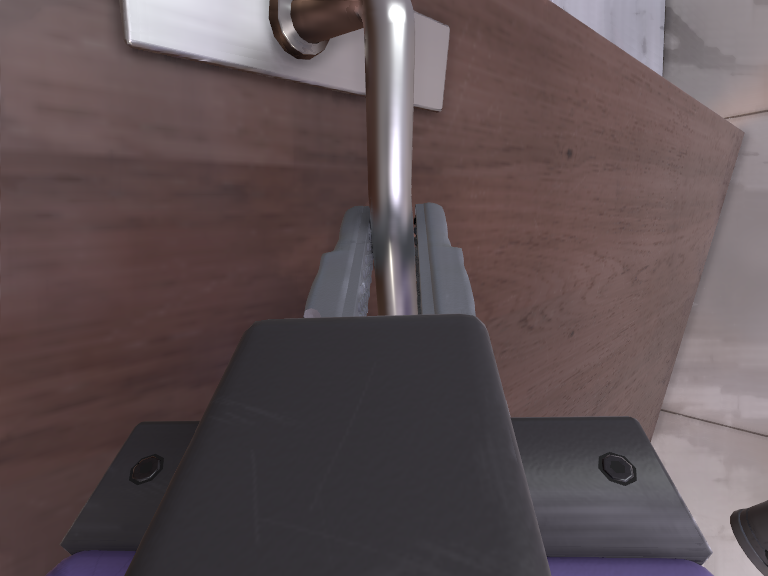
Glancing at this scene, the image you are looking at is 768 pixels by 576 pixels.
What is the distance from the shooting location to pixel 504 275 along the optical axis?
0.32 m

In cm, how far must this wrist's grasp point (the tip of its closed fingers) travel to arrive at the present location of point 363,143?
5.6

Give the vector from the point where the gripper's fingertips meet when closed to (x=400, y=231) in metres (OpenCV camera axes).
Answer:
(0.001, 0.007, -0.026)

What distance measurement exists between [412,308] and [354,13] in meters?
0.10

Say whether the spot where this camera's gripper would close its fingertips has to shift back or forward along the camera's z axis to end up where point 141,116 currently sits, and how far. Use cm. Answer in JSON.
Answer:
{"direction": "back", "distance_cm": 3.2}

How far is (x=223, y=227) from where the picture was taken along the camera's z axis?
163 mm

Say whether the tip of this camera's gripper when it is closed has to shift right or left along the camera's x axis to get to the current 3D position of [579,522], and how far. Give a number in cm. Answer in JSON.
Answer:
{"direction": "right", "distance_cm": 2.0}

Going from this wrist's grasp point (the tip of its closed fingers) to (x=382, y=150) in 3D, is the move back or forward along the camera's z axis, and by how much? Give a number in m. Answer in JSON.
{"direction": "back", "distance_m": 0.038}

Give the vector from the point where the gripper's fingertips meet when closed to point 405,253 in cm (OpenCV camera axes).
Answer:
(0.3, 1.4, -2.1)

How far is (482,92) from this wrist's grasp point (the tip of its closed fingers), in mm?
135

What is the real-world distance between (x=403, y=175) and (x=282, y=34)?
74 mm

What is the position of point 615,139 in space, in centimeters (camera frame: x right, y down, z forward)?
(22.7, -14.6, 39.6)

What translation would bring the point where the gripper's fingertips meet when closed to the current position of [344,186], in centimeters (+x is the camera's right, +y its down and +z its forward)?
(-2.4, -2.3, 3.0)

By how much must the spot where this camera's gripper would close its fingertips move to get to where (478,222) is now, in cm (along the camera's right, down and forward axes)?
(6.1, -1.9, 11.2)

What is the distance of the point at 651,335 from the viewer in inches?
28.19

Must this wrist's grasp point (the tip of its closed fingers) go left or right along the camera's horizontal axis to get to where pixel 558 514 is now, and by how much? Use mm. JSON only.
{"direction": "right", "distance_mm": 18}

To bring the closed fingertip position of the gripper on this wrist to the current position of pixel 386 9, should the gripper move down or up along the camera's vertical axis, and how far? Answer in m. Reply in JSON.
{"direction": "up", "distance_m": 0.053}

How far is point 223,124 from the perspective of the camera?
153 millimetres

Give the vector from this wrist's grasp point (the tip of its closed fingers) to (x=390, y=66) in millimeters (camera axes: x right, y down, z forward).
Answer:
(-2, -39, -46)
